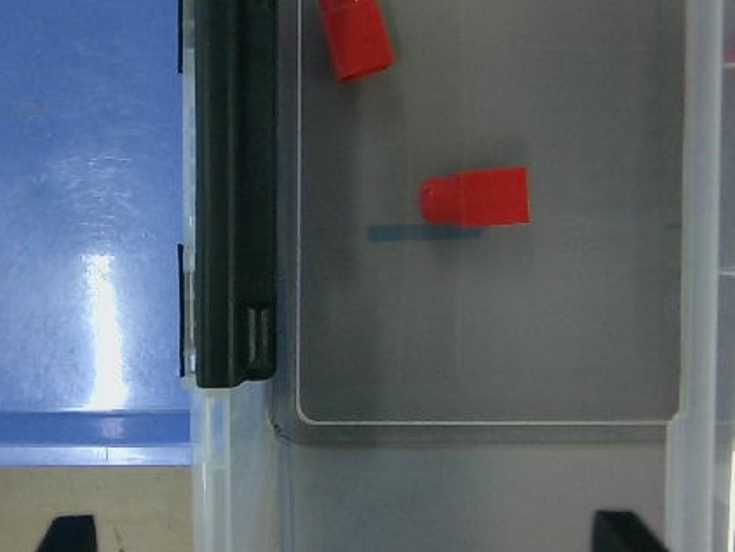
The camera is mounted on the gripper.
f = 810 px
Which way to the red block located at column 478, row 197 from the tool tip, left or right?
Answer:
right
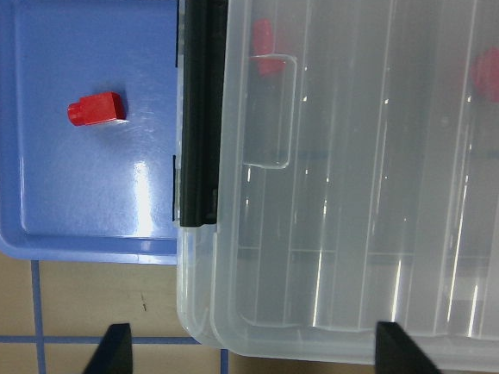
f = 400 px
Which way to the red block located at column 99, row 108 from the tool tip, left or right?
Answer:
left
